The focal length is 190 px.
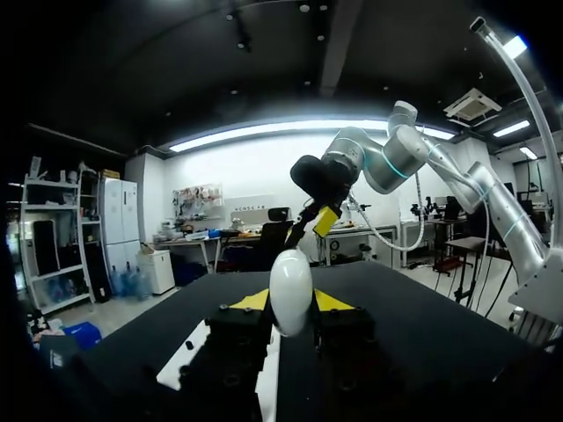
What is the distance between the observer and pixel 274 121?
104.33 inches

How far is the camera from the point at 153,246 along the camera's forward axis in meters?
2.597

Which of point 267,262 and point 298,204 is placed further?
point 298,204

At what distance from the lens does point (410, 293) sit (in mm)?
348

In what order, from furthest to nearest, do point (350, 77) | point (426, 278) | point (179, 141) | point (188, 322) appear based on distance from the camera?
1. point (179, 141)
2. point (350, 77)
3. point (426, 278)
4. point (188, 322)

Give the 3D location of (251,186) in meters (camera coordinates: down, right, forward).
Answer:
(-0.604, -0.756, 3.146)

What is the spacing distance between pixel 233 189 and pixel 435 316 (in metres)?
3.295

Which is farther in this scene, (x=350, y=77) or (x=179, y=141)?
(x=179, y=141)

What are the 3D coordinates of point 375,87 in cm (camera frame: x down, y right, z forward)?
(-252.2, 151.8, 257.1)

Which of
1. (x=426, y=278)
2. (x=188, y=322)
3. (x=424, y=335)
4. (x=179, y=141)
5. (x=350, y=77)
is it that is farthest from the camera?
(x=179, y=141)

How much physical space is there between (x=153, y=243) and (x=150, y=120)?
2562 millimetres

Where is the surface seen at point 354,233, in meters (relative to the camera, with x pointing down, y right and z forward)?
(0.146, 0.733, 2.167)

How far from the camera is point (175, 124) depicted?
2.793m

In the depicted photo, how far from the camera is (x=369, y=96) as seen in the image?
268.6 centimetres

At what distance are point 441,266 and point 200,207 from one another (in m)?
4.128

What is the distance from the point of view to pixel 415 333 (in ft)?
0.679

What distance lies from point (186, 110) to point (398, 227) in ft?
14.238

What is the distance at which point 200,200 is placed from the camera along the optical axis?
3.136 metres

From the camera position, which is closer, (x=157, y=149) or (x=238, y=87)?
(x=238, y=87)

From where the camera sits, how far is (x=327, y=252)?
2.367 metres

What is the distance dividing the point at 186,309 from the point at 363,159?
22.02 inches

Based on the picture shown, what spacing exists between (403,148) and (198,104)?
145.42 inches

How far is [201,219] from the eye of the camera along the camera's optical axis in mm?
3127
